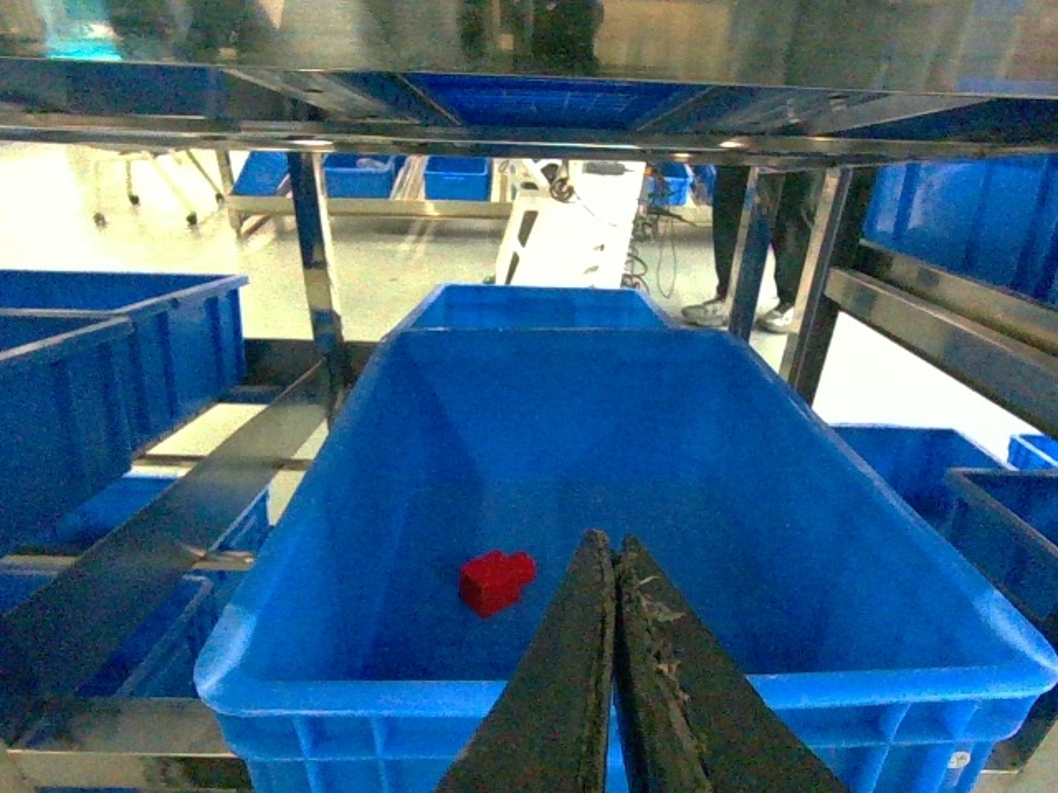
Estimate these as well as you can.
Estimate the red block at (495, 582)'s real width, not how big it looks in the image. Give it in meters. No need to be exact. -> Somewhere near 0.04 meters.
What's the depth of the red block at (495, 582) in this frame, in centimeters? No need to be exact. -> Close to 50 centimeters.
